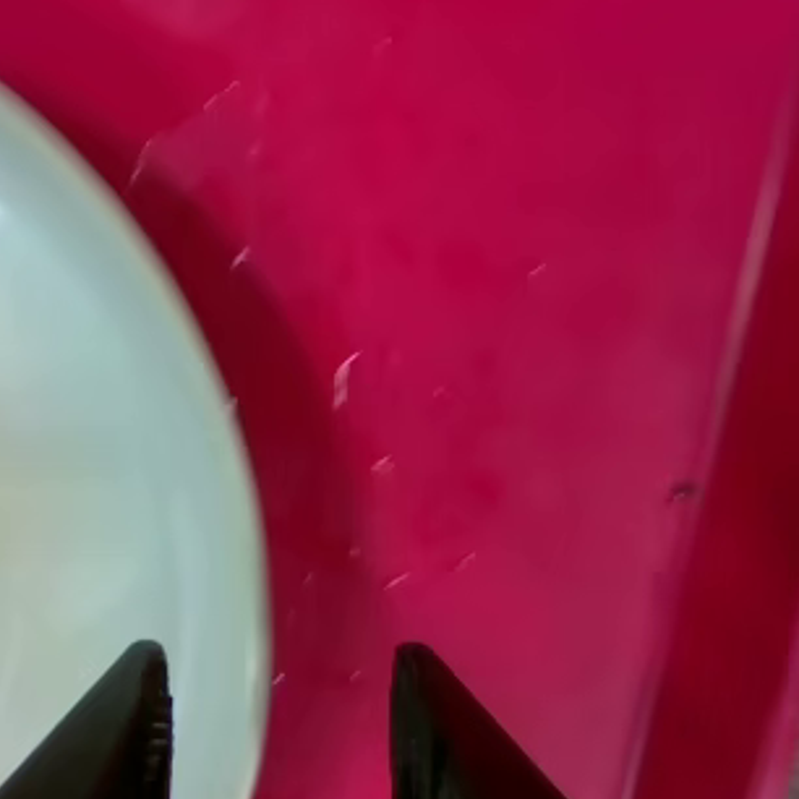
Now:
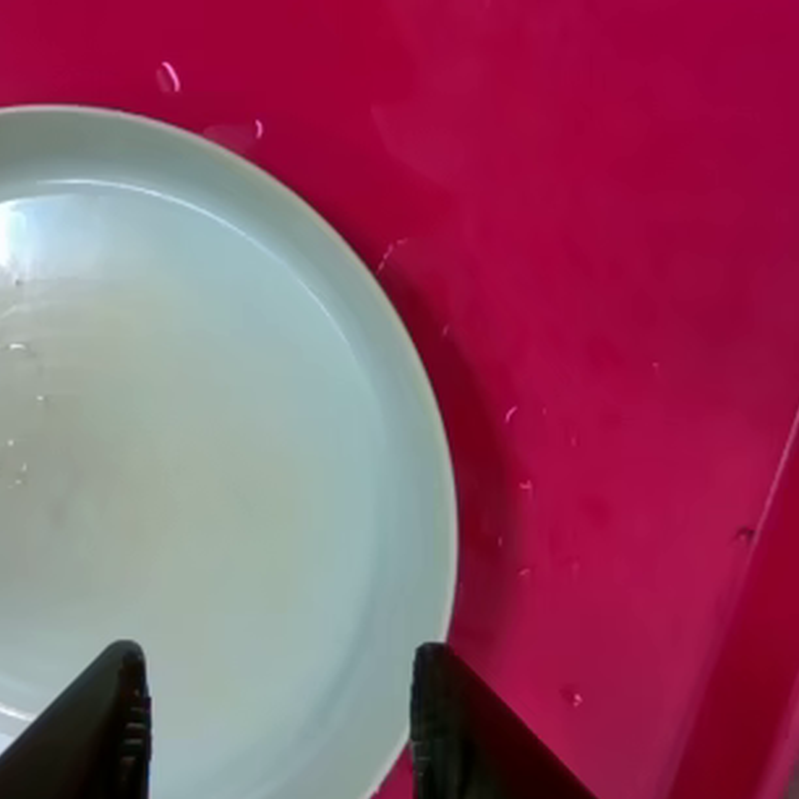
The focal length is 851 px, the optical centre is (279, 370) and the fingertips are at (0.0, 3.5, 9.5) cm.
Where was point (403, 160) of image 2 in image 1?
[149, 15]
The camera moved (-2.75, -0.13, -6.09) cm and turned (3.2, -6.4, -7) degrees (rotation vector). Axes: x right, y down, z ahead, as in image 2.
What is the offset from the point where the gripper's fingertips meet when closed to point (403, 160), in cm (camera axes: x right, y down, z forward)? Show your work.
Match in image 1: (149, 15)
Lens distortion: small
With the camera's turn undone = (149, 15) rotated by (-3.2, 6.4, 7) degrees = (286, 65)
Shift in x = 286 - 403 = -117 px
Pixels from centre = 286 - 279 = 7 px
Depth = (focal length * move right - pixels from centre * move ahead) / shift = (851 * (-2.75) - 7 * (-6.09)) / (-117) = (-2340.25 - (-42.63)) / (-117) = -2297.62 / (-117) = 19.6 cm
Right of the camera = (x - centre x) * depth / focal length = (403 - 279) * 19.6 / 851 = 2.9 cm
Down from the camera = (y - centre y) * depth / focal length = (160 - 370) * 19.6 / 851 = -4.8 cm
Offset = (right, down, depth) - fingertips = (2.9, -4.8, 19.6) - (0.0, 3.5, 9.5) = (2.9, -8.3, 10.1) cm
Would the fingertips close on that exact spot? no
